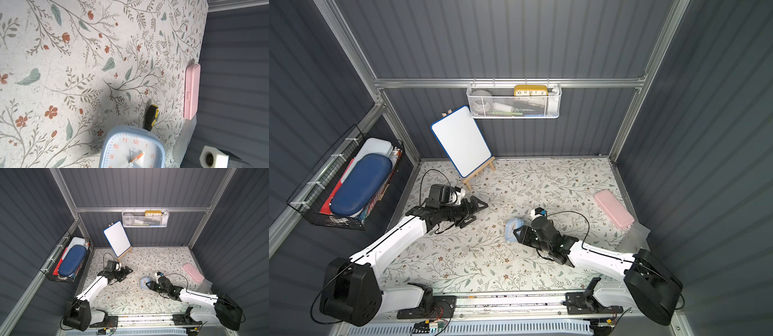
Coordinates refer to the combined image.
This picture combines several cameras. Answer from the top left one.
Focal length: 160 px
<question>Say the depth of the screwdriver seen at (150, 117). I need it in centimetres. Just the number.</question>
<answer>39</answer>
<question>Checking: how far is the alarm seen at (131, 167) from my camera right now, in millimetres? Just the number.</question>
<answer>221</answer>
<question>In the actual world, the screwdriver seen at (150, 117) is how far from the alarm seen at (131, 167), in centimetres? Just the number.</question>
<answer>18</answer>
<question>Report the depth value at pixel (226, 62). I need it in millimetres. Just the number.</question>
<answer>718</answer>
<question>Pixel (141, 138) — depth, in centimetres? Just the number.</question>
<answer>22</answer>
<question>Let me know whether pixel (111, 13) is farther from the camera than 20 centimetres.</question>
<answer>yes</answer>
